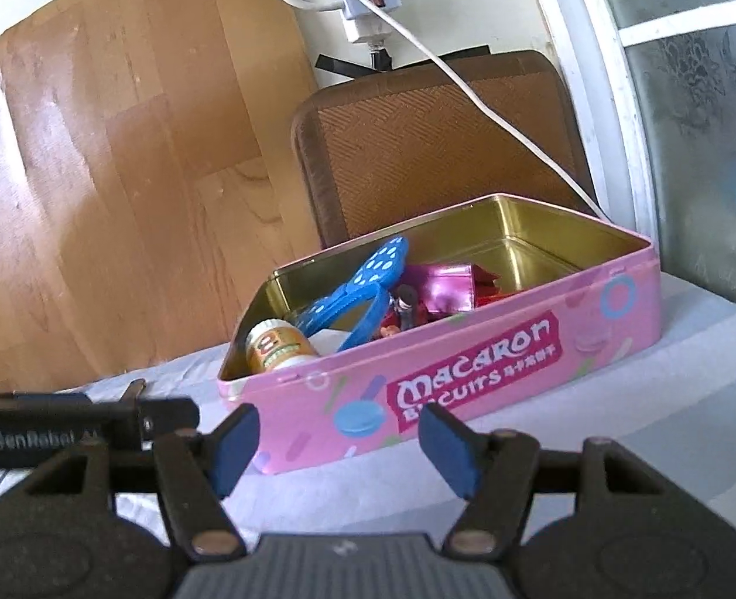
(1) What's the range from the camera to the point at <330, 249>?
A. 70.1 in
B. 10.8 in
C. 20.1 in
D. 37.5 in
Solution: C. 20.1 in
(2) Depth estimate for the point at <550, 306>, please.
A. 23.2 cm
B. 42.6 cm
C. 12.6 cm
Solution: A. 23.2 cm
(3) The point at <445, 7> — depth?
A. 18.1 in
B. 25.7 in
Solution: A. 18.1 in
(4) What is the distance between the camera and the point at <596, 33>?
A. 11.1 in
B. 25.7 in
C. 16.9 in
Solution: C. 16.9 in
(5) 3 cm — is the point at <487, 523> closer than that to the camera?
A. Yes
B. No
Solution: B. No
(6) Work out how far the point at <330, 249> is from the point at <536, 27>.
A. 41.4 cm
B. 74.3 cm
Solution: A. 41.4 cm
